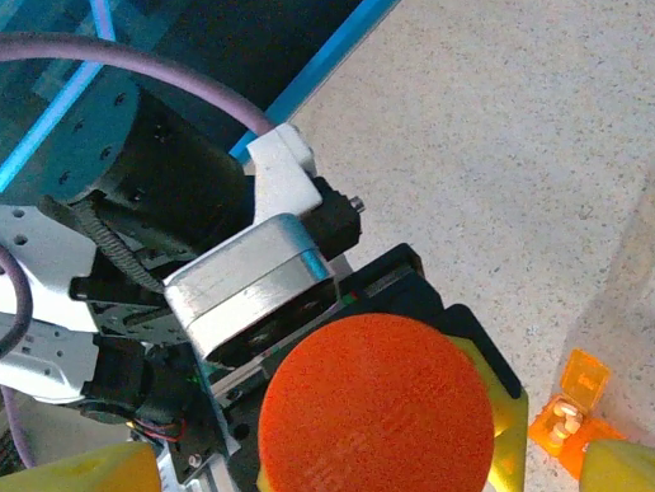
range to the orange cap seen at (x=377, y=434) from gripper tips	0.7 centimetres.
